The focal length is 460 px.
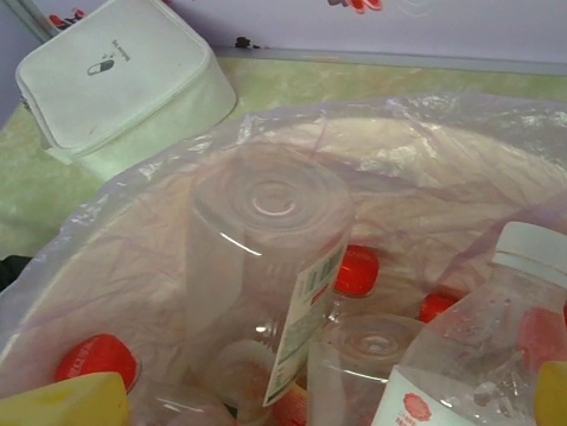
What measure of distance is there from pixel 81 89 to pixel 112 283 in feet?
1.595

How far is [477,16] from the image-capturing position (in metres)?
0.538

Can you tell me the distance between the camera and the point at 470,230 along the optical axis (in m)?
0.212

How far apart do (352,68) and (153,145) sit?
283 mm

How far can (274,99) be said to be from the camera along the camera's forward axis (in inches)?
25.01

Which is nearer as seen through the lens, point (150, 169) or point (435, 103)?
point (435, 103)

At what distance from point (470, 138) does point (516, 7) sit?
443mm

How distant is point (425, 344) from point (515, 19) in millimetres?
500

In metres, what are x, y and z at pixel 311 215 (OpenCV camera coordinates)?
(0.012, 0.001, 0.188)

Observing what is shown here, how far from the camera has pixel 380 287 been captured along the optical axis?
28.6 centimetres

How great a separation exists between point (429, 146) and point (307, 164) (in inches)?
2.13

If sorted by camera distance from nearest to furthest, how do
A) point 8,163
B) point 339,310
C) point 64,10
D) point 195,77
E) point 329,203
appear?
1. point 329,203
2. point 339,310
3. point 195,77
4. point 8,163
5. point 64,10

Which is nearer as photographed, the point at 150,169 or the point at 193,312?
the point at 150,169

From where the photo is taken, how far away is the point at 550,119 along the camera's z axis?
154mm

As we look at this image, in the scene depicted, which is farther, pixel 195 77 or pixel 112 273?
pixel 195 77

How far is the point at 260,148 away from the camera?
20.3 centimetres

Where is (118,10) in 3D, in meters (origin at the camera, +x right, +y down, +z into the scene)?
(-0.238, -0.293, 0.681)

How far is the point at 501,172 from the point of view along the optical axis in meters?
0.174

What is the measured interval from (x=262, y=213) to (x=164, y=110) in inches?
16.72

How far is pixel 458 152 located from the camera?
7.08 inches

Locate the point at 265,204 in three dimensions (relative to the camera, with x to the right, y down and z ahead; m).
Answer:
(-0.007, -0.003, 0.195)

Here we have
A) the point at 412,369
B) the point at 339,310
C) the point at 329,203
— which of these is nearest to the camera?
the point at 412,369

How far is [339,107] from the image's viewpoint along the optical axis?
19.4 cm
